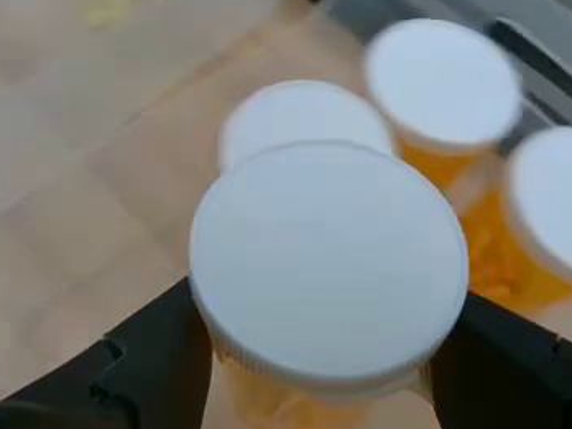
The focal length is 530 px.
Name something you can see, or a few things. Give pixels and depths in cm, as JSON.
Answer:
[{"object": "white cap", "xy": [326, 263], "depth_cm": 8.2}]

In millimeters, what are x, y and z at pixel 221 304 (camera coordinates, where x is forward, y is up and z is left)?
(78, -13, 10)

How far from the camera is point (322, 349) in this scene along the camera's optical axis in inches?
2.96

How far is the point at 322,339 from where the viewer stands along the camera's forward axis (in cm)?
7.6

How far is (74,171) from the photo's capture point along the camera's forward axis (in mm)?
203

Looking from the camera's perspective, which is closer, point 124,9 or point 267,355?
point 267,355

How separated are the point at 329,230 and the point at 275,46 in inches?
6.82

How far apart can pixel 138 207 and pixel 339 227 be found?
0.131m

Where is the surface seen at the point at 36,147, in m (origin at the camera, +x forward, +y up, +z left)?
(0.205, 0.026, 0.098)

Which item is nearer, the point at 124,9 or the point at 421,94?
the point at 421,94

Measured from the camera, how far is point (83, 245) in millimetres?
191

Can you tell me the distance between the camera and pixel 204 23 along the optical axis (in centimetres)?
24.0

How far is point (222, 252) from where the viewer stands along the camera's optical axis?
8.2 centimetres

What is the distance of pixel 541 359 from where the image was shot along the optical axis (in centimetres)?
7.0

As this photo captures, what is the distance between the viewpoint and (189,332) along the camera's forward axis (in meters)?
0.082

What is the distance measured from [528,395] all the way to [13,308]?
0.544ft

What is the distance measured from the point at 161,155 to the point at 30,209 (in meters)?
0.053

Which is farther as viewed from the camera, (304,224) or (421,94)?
(421,94)
